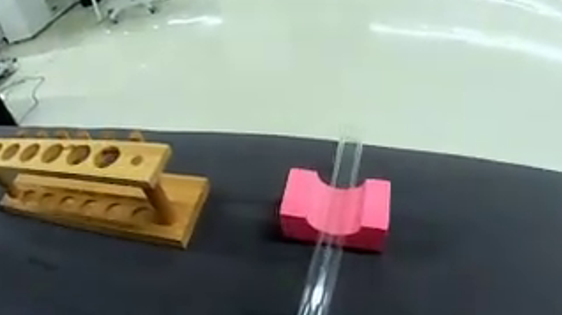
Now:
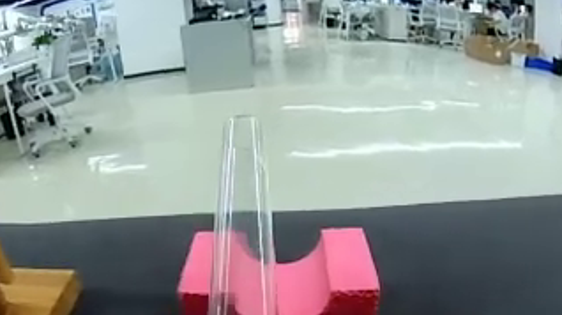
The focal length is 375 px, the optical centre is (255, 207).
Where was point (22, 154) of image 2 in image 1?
[99, 21]
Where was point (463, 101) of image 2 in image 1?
[549, 13]
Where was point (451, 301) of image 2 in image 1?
[440, 233]
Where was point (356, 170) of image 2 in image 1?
[432, 60]
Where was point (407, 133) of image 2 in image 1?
[488, 32]
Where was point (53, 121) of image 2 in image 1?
out of view
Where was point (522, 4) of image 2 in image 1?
out of view
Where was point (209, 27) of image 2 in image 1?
out of view
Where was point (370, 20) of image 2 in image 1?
out of view
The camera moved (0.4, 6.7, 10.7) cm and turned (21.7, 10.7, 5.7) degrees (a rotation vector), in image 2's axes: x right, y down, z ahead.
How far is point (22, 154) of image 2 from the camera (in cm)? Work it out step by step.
In image 1: (99, 21)
Lens distortion: too large to triangulate
Estimated depth ≈ 270.4 cm
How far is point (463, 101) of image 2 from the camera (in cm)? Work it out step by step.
In image 1: (549, 13)
Lens distortion: too large to triangulate
Estimated depth ≈ 298.0 cm
